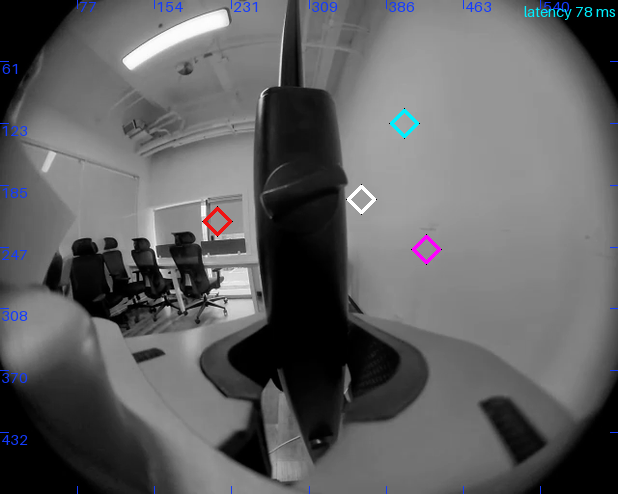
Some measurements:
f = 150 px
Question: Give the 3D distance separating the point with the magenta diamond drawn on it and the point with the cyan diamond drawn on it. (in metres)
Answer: 0.823m.

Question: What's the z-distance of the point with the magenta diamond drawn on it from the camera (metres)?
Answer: 0.701m.

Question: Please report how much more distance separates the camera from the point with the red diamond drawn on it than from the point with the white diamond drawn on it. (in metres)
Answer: 0.887m.

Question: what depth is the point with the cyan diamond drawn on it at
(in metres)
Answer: 0.692m.

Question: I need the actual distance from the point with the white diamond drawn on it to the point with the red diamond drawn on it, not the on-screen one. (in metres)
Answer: 2.359m.

